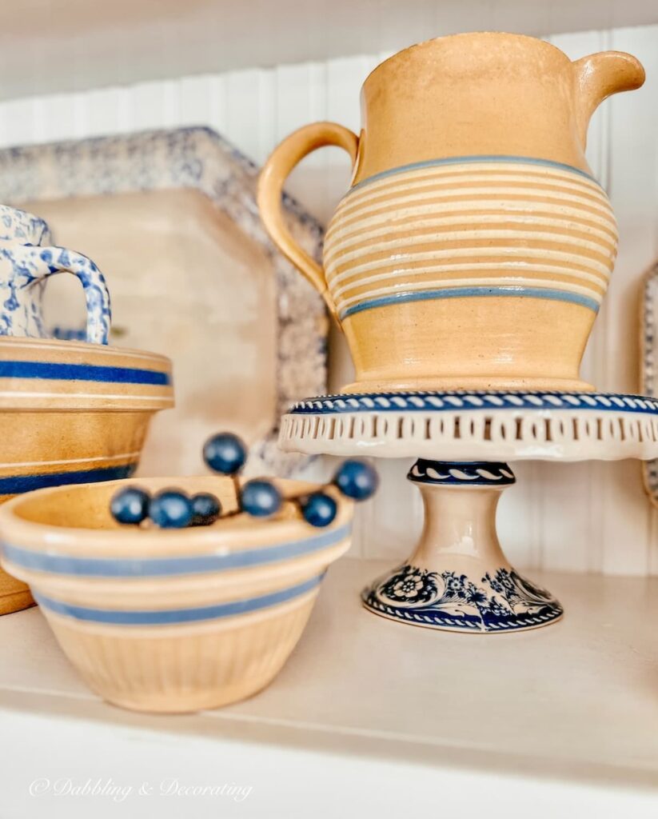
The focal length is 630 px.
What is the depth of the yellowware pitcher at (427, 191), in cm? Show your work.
Edge pixels: (260, 216), (614, 218)
Physical size ≈ 19.0 cm
Apparent size = √((614 - 260)² + (218 - 216)²) = 354 px
Depth = focal length × physical size / apparent size = 630 × 19.0 / 354 = 33.8 cm
